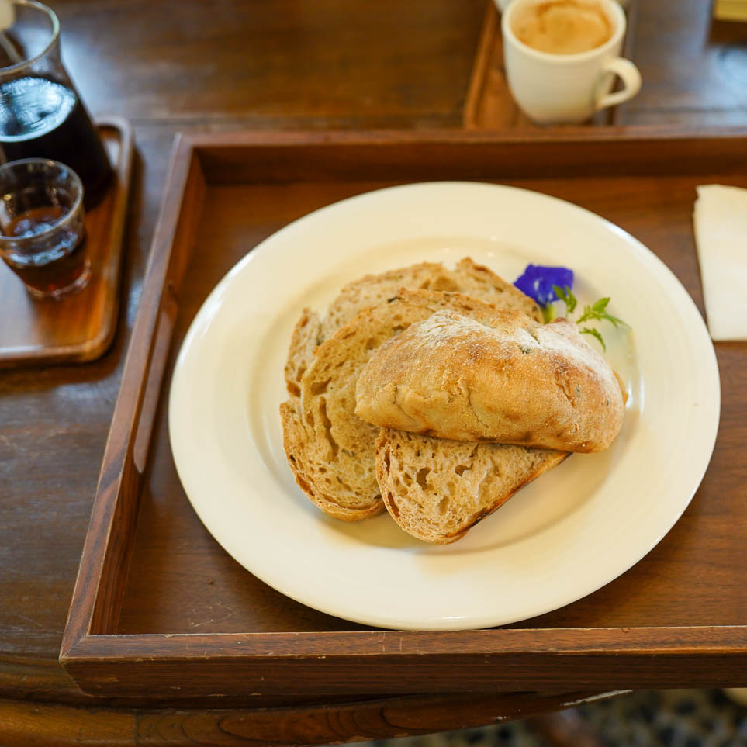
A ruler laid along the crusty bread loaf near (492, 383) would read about 12.1 centimeters.
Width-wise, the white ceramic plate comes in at 26.6 centimeters.
